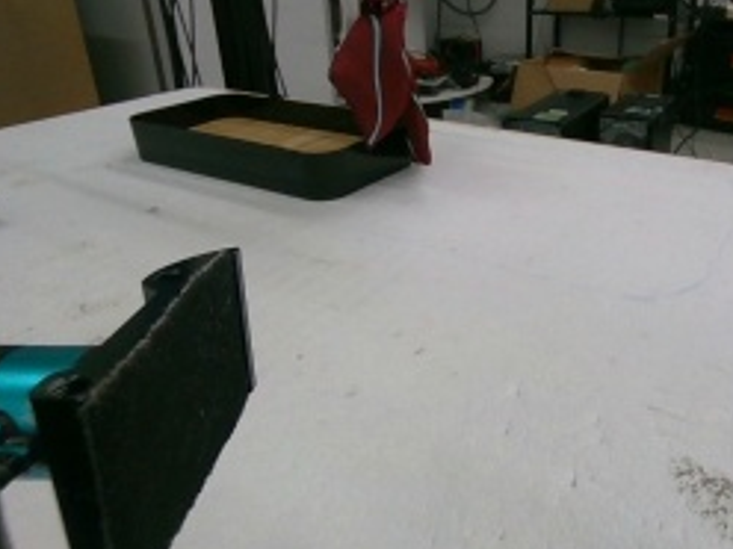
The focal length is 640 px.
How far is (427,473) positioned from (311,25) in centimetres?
232.9

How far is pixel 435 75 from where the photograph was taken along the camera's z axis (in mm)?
3059

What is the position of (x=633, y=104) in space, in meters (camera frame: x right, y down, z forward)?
(0.782, -0.498, 1.782)

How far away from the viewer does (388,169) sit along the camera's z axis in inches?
16.35

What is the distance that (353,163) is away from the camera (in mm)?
388

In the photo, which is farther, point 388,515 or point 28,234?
point 28,234

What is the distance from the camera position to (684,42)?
2506 millimetres

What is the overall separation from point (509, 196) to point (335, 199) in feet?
0.34

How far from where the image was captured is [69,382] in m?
0.07

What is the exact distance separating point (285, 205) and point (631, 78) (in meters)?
2.39

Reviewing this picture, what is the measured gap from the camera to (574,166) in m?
0.41

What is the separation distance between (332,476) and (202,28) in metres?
1.46

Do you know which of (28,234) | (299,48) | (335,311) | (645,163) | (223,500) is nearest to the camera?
(223,500)

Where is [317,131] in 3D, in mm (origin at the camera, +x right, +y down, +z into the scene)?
(-36, -112, 503)

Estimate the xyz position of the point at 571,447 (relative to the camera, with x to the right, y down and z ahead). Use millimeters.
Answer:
(62, 52, 189)

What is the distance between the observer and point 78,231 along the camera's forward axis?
0.37 m

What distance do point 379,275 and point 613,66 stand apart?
8.685 feet

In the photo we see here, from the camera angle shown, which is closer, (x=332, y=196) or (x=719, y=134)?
(x=332, y=196)

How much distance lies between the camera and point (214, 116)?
545mm

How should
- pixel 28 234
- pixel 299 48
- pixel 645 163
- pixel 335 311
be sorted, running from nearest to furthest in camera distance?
pixel 335 311 < pixel 28 234 < pixel 645 163 < pixel 299 48

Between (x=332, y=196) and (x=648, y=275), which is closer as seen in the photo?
(x=648, y=275)

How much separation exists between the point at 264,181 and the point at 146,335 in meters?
0.34

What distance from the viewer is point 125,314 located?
11.28 inches
